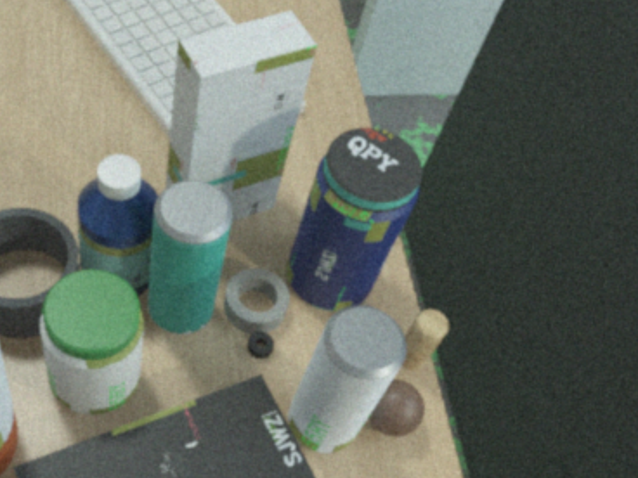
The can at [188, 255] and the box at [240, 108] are 11.9 centimetres apart.
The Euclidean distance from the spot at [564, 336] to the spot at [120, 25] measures 68.7 centimetres.
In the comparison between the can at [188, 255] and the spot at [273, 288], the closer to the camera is the can at [188, 255].
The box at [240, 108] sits 62.4 centimetres from the camera.
